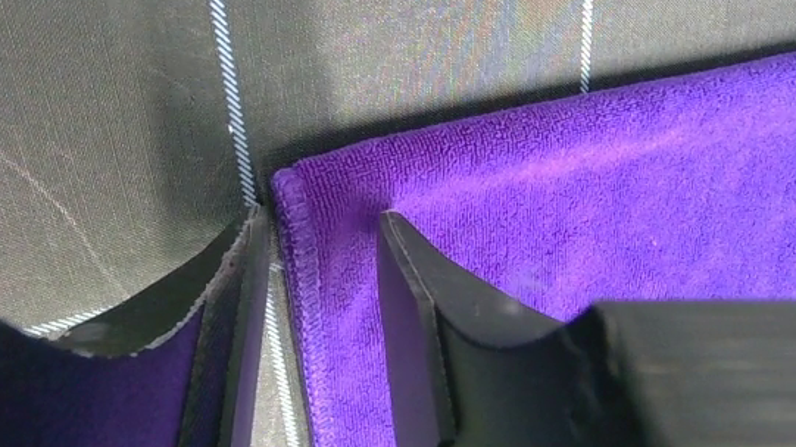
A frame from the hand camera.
**Could you tell me how far to the left or right the purple towel at pixel column 658, row 188 is from the fingers? Report lengths in m. Answer in a sentence.**
Taken left-right from the claw, the purple towel at pixel column 658, row 188 is located 0.112 meters to the right.

**How far ahead of the fingertips is the purple towel at pixel column 658, row 188, measured along the gripper's pointing direction? Report lengths in m. Answer in a sentence.**
Looking down the gripper's axis, the fingertips are behind the purple towel at pixel column 658, row 188 by 0.031 meters.

